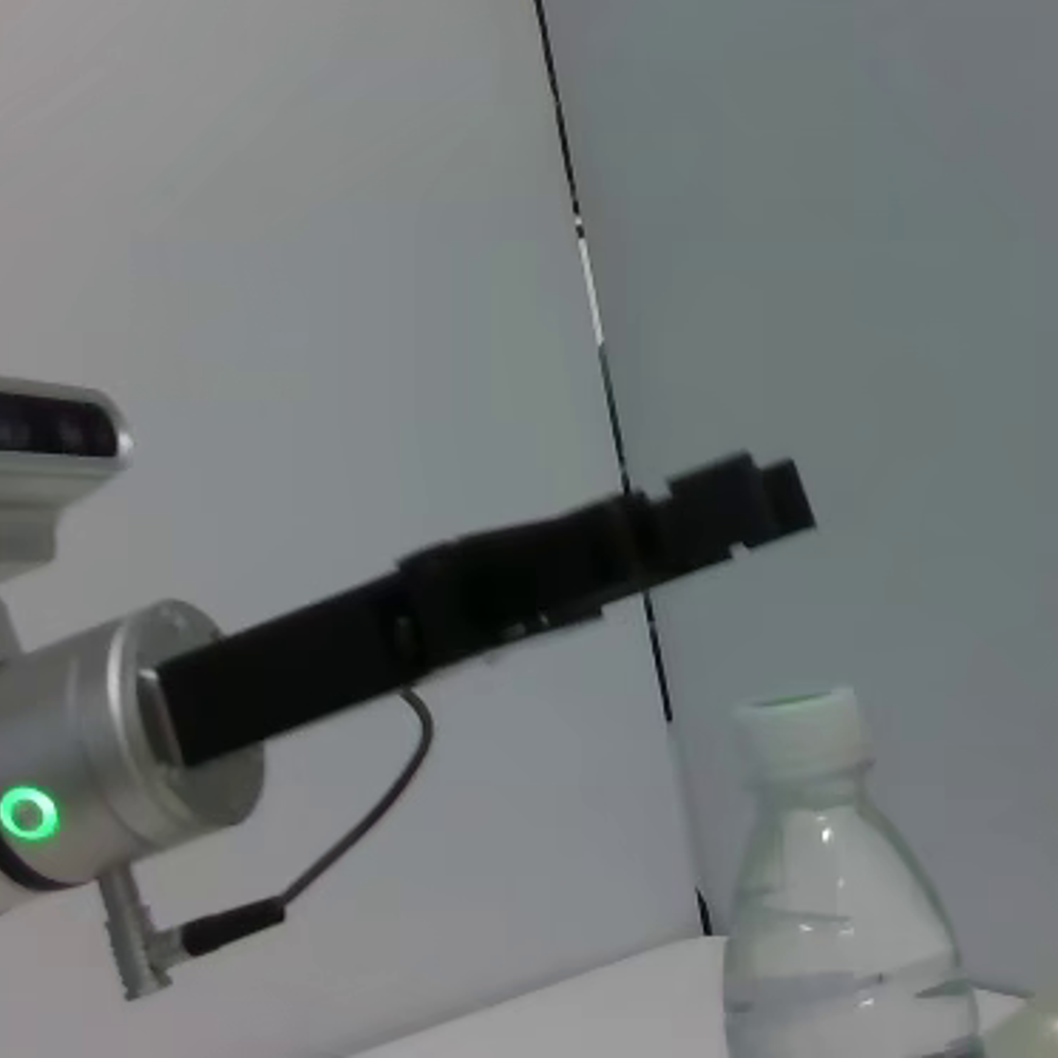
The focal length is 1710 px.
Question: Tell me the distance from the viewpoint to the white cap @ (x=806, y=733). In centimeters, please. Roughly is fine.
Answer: Around 41 cm

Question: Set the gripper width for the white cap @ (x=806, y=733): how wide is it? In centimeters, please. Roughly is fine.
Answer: Around 2 cm

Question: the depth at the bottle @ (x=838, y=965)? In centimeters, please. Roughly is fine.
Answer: Around 39 cm

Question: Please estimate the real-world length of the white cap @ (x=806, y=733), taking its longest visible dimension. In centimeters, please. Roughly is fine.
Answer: Around 3 cm

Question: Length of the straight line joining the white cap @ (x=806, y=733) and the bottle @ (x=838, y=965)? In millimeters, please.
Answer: Around 52 mm

